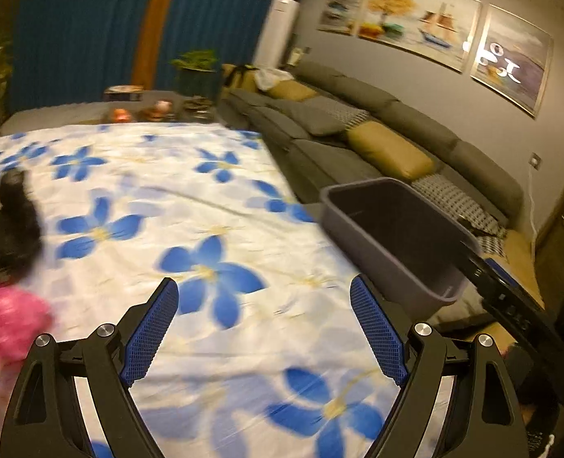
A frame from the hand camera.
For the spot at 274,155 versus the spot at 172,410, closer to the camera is the spot at 172,410.
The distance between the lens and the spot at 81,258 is 0.175 m.
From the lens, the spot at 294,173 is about 1.554 m away.
